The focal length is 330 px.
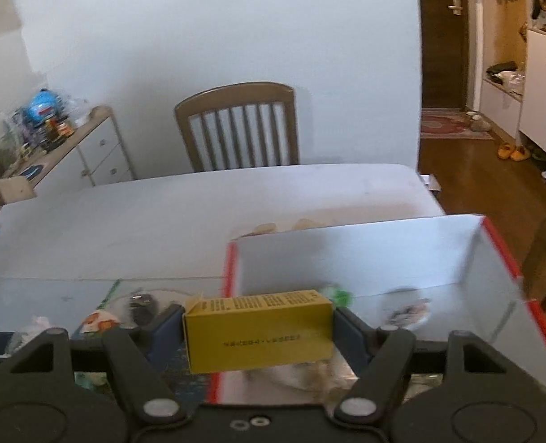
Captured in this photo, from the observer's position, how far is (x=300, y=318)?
0.445 ft

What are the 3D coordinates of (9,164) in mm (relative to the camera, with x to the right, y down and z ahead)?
(-931, -217, 900)

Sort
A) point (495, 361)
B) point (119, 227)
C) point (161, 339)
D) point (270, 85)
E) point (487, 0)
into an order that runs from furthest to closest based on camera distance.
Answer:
point (487, 0), point (270, 85), point (119, 227), point (161, 339), point (495, 361)

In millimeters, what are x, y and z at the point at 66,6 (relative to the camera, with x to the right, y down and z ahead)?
(-835, -903, 965)

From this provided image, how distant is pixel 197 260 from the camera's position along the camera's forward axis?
48.6 cm

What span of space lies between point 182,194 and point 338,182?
0.301 metres

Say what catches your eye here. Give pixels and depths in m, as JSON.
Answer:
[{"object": "yellow box", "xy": [257, 330], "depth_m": 0.132}]

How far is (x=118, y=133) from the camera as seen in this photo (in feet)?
4.331

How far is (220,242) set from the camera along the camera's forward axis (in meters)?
0.512

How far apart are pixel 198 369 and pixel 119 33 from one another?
1.366m

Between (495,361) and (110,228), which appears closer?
(495,361)

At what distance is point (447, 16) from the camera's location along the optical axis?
7.153ft

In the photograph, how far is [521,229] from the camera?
1.457 metres

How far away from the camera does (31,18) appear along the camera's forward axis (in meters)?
0.966

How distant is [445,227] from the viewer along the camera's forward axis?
32.7 cm

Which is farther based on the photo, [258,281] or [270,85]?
[270,85]

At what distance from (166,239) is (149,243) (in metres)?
0.031

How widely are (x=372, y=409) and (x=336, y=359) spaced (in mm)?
250
